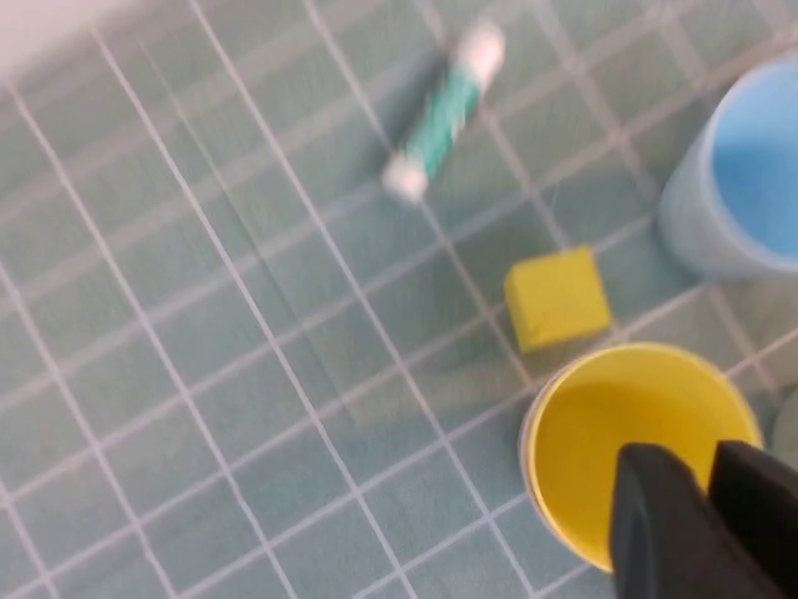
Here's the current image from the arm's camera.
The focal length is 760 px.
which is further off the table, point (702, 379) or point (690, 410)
point (702, 379)
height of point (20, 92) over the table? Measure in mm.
0
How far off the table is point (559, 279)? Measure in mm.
36
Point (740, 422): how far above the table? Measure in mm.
96
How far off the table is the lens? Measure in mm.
359
